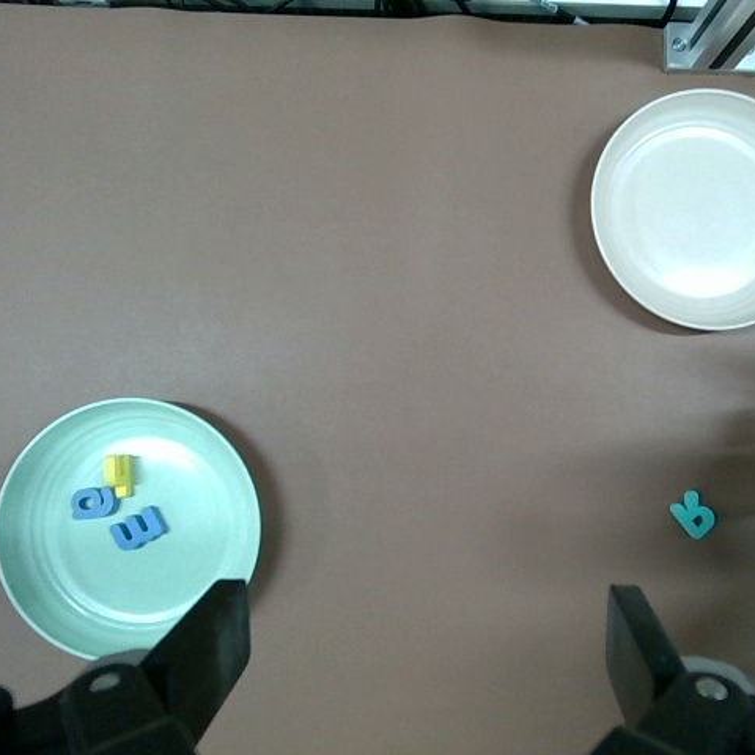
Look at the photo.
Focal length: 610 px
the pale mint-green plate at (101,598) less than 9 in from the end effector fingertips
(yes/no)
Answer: no
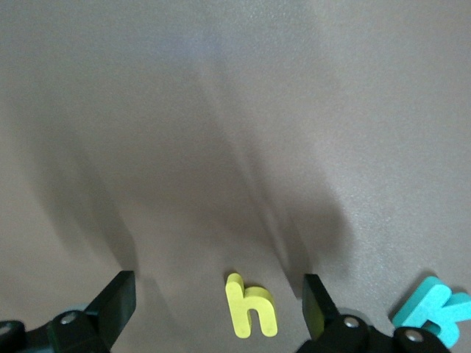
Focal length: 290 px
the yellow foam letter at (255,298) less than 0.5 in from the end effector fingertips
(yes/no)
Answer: no
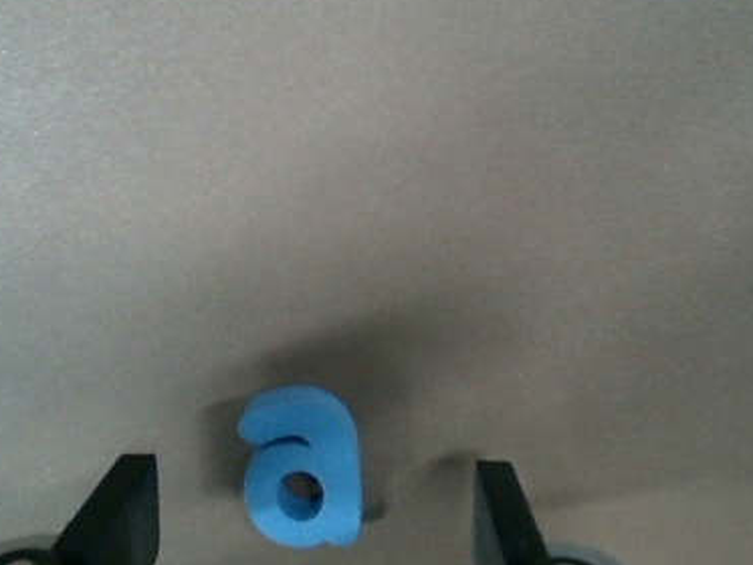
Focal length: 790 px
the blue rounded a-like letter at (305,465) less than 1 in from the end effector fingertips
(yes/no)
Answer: yes
